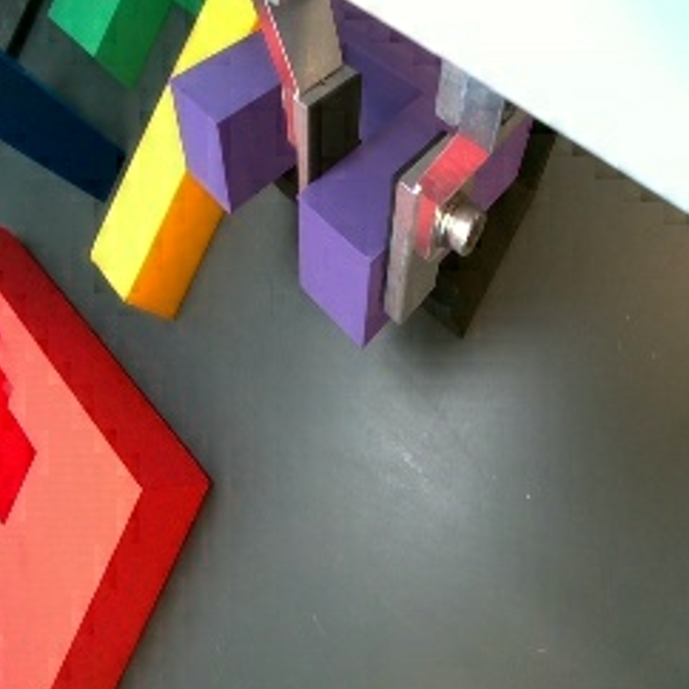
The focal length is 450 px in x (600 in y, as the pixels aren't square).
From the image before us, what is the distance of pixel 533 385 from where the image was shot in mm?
194

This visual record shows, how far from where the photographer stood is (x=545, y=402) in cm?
19.2

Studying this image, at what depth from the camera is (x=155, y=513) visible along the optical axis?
20.8cm

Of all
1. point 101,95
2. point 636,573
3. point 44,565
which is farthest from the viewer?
point 101,95

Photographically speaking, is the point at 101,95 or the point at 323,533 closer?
the point at 323,533

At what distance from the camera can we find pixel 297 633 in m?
0.216

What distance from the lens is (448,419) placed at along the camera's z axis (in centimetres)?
20.5

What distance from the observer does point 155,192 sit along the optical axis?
9.20 inches

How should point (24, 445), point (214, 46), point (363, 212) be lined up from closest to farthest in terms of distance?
point (363, 212) → point (214, 46) → point (24, 445)

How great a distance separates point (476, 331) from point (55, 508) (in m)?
0.209

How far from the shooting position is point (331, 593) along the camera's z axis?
213 millimetres

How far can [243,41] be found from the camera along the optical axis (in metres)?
0.190

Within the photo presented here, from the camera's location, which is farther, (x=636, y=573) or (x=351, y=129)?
(x=636, y=573)

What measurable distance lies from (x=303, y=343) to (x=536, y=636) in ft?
0.474

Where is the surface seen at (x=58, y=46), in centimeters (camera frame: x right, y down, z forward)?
(-22.3, -17.4, 33.9)

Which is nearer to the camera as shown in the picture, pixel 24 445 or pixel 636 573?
pixel 636 573

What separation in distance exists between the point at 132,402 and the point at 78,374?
1.16 inches

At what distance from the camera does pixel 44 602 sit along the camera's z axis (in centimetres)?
20.4

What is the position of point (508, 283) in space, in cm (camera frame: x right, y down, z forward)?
(7.4, -2.1, 20.3)

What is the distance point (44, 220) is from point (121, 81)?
3.82 inches

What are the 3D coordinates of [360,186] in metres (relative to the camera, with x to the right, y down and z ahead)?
(0.005, -0.040, 0.150)

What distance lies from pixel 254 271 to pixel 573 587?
19.0 centimetres

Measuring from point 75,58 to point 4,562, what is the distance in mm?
271
